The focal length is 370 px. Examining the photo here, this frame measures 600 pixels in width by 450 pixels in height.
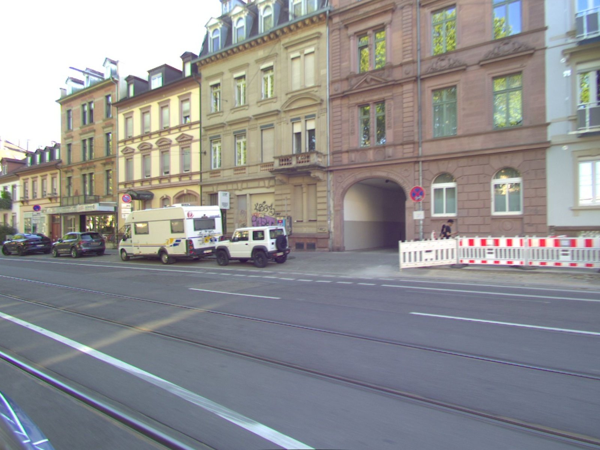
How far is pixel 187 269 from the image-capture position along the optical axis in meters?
16.7

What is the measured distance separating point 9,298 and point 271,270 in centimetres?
862

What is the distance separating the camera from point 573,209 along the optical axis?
14328 mm

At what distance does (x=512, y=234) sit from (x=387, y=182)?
713 centimetres

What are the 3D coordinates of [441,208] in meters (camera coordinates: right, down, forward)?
(6.77, -0.78, 17.75)

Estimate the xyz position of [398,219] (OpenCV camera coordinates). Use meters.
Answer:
(7.41, -0.36, 27.86)

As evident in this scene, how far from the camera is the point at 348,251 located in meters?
21.0

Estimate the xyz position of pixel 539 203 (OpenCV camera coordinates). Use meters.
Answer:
(9.69, -0.86, 14.97)

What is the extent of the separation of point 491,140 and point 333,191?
7969 millimetres

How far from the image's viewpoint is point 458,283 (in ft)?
36.3

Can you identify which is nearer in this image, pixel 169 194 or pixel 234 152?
pixel 234 152

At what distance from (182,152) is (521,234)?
22797 millimetres

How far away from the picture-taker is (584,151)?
14181 millimetres

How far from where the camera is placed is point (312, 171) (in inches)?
785

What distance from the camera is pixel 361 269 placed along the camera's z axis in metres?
14.6

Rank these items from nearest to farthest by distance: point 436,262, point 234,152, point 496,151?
point 436,262
point 496,151
point 234,152

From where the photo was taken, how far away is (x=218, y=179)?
83.5 ft

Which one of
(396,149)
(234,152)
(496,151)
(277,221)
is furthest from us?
(234,152)

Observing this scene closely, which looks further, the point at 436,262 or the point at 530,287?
the point at 436,262

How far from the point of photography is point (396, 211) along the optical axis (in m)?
27.4

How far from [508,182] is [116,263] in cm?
2038

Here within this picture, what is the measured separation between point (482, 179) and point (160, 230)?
15290 mm

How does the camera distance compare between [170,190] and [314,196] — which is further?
[170,190]
